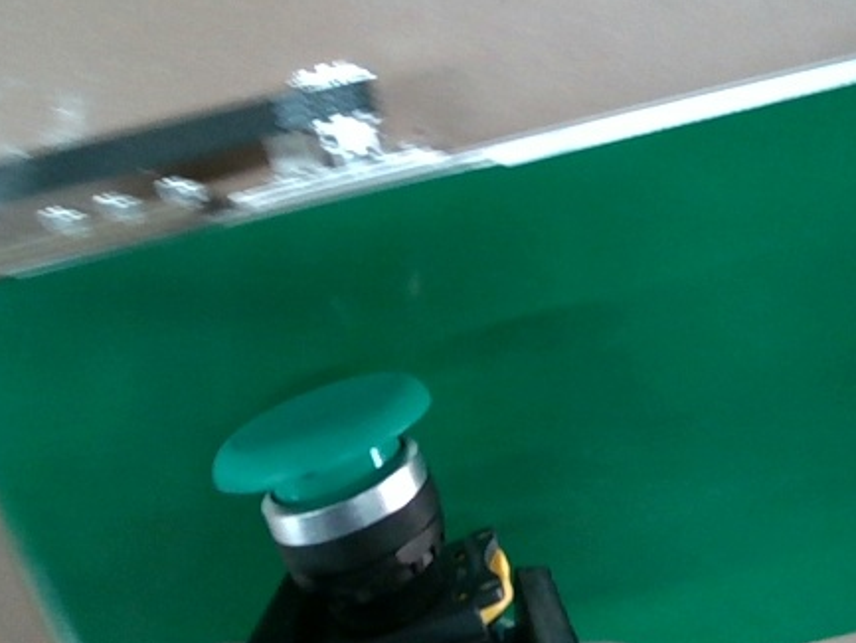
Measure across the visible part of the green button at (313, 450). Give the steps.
Real span ≈ 4.2 cm
Opposite edges: (230, 492), (428, 393)
Span in pixels = √((428 - 230)² + (492 - 393)²) = 221 px
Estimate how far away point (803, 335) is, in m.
0.185
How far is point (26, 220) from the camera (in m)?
0.180
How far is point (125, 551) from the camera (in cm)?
19.6
